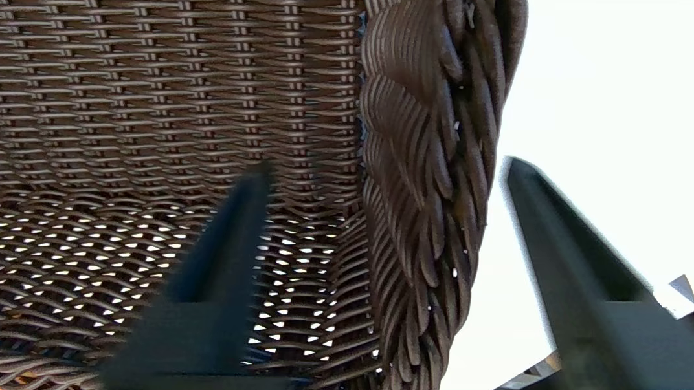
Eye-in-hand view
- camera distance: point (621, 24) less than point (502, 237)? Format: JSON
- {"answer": true}
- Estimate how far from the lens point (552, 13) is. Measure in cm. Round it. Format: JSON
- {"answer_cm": 18}
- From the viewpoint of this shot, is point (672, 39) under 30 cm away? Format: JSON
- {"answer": true}
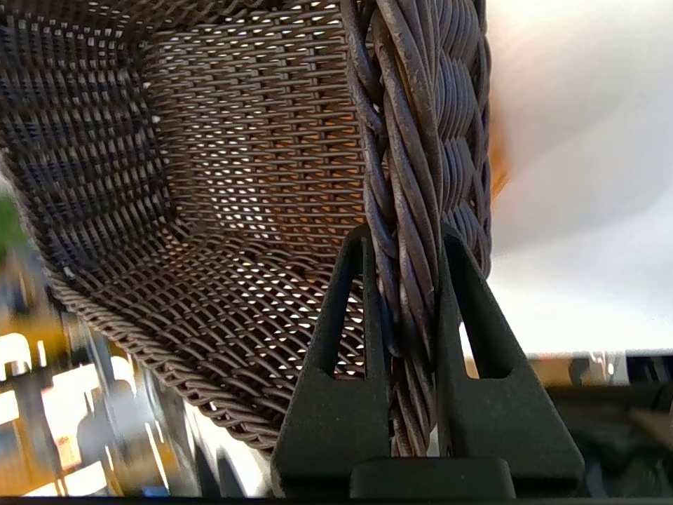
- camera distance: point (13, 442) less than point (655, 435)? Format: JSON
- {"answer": false}
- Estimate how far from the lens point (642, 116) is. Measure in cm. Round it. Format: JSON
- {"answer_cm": 29}
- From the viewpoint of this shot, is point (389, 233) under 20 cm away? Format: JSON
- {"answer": true}
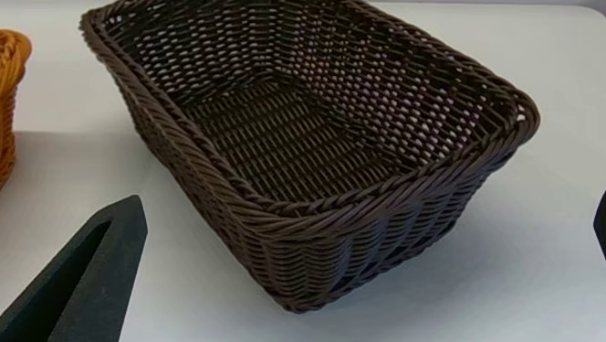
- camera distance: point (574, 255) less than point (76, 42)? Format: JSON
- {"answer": true}
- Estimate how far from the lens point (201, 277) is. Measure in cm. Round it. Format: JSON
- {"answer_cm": 35}
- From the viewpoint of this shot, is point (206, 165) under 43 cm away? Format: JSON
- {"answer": true}
